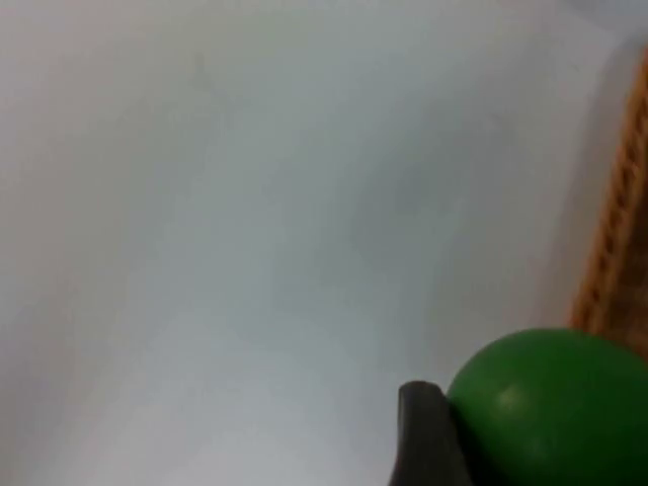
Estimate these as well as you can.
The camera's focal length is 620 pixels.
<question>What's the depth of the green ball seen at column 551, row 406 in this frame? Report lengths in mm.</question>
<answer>I'd say 108 mm.</answer>
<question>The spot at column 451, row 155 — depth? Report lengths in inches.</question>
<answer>15.0 in.</answer>
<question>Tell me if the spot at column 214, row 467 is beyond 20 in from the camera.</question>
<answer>No</answer>
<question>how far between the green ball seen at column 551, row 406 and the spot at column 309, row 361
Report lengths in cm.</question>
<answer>Roughly 25.9 cm.</answer>
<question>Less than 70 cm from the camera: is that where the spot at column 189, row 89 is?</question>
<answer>Yes</answer>
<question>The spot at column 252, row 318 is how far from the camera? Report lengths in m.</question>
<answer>0.364 m or so.</answer>
